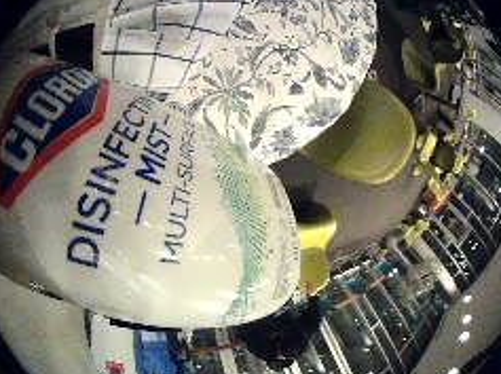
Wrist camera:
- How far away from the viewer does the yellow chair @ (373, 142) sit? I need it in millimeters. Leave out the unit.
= 578
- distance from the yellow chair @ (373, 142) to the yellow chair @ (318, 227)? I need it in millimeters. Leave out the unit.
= 1229
